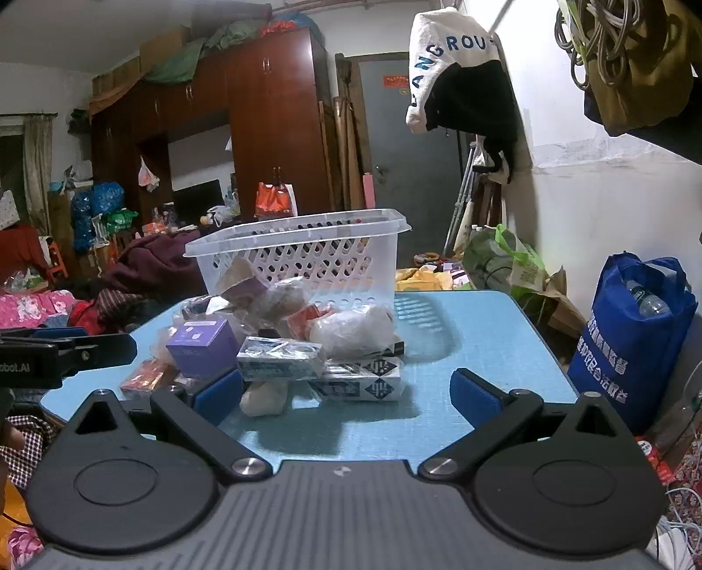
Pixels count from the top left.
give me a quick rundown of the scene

A gripper with two dark jaws faces a table holding a pile of small boxes and plastic-wrapped items in front of a perforated basket. Behind it is a cluttered room with a tall wooden wardrobe and a closed door. Bags and clothing hang or sit along the wall on the right.

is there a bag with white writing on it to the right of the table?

Yes, a bag with white writing sits to the right of the table.

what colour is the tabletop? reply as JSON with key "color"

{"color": "light blue"}

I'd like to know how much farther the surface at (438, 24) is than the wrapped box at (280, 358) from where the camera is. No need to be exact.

Around 30 inches, I think.

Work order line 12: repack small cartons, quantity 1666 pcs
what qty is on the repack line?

The repack line calls for 1666 pcs.

